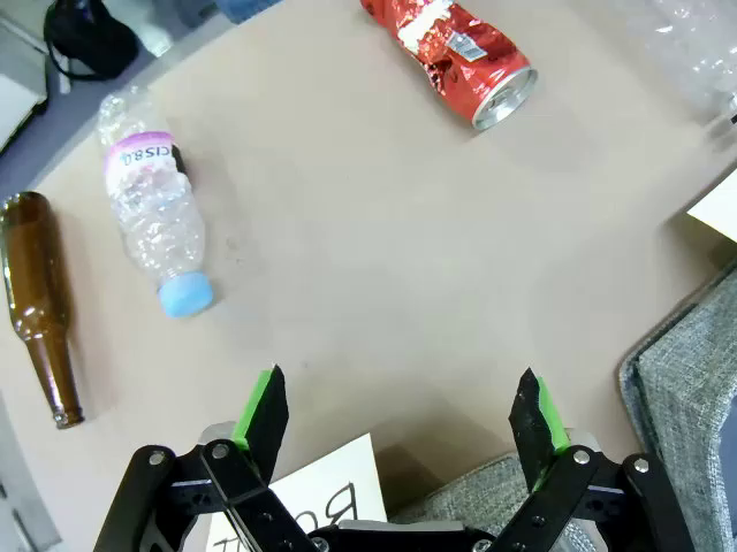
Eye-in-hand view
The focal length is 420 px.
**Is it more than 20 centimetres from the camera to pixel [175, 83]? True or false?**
true

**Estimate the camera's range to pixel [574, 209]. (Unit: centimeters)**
23.0 centimetres

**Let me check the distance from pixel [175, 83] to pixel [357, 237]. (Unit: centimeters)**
20.4 centimetres

